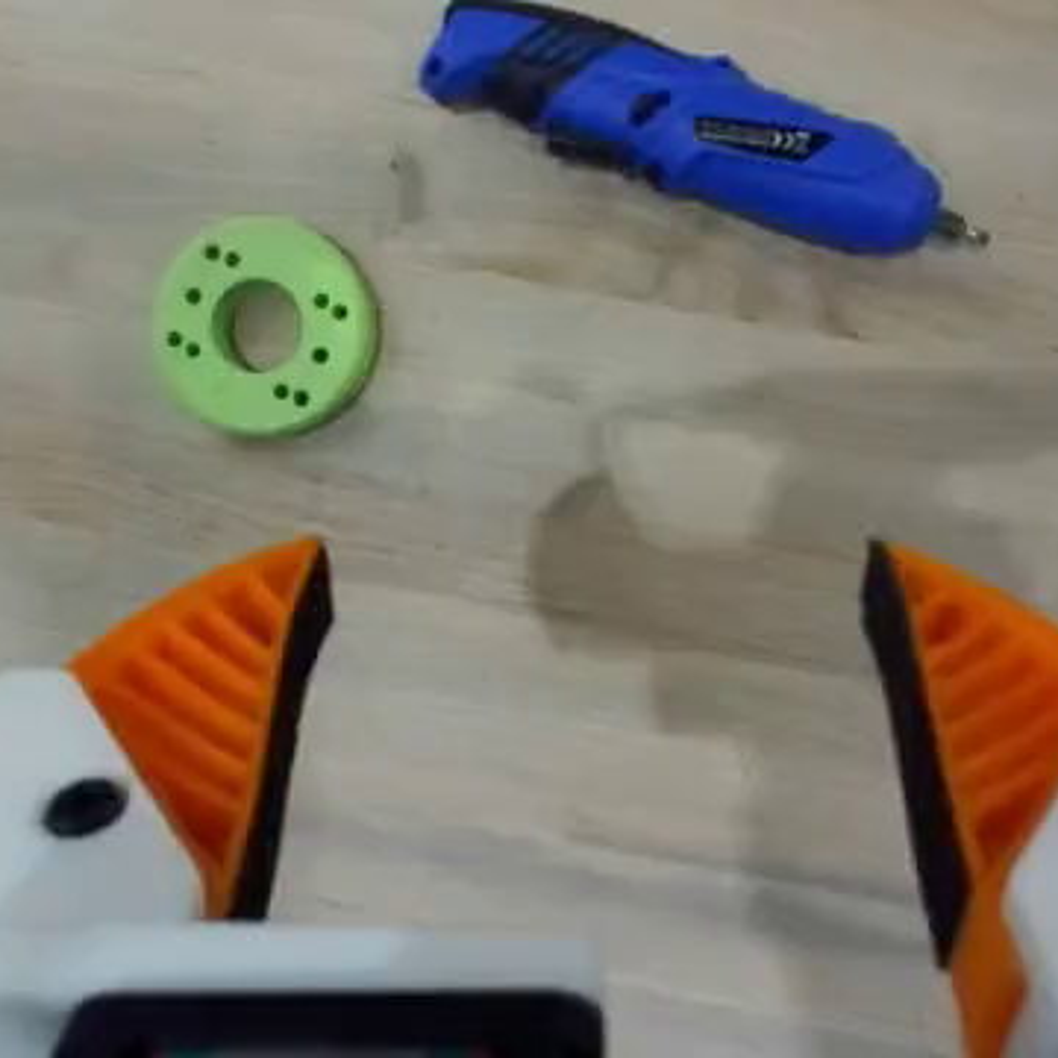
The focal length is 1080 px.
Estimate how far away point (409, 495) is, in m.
0.454
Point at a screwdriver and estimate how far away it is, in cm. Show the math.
Position in the image: (683, 119)
Edges: (684, 197), (730, 64)
Span in the image = sqrt((730 - 684)^2 + (197 - 64)^2) = 141 px
Actual span ≈ 5.2 cm
Depth = focal length * actual span / span in the image = 1080 * 5.2 / 141 = 39.8 cm
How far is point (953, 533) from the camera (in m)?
0.442
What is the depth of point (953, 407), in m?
0.440
